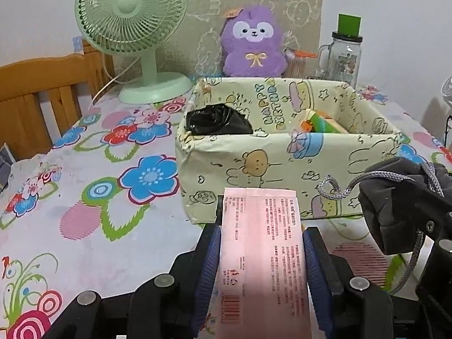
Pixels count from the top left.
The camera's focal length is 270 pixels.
If the arm picks up objects in order from the right of the image to the left, which does it grab first, the pouch or the green fan?

The pouch.

Horizontally speaking, is the green fan between the pouch and the right edge of the image?

No.

If the robot collected items in top-down order as shown in the photo, which of the flat pink packet seen at <263, 276> or the green fan would be collected earlier?

The green fan.

Suppose you skip the pouch except when it is farther from the camera than the green fan. Do you skip the pouch?

Yes.

